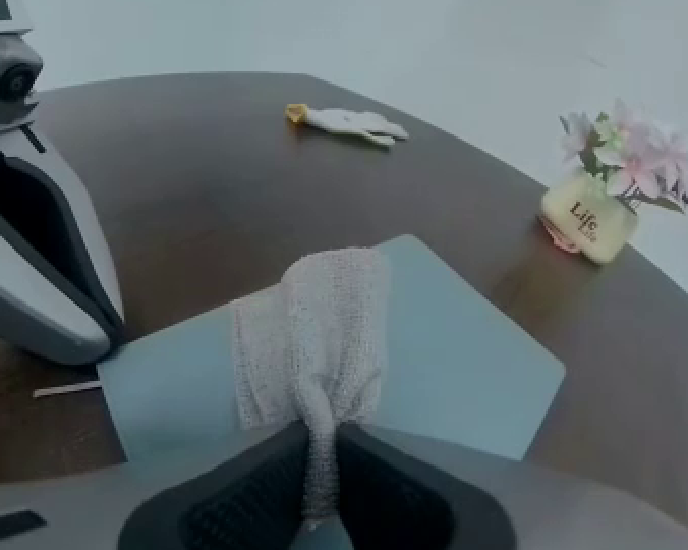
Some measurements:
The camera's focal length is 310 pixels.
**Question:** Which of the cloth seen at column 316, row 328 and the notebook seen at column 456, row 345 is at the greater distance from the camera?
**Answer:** the notebook

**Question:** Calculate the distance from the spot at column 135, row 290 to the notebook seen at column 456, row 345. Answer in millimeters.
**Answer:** about 196 millimeters

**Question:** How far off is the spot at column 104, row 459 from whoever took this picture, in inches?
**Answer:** about 4 inches

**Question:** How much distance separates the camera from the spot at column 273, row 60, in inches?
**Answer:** about 38 inches

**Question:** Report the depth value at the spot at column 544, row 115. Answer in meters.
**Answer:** about 0.52 meters

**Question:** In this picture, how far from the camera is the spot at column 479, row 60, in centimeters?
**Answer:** about 56 centimeters

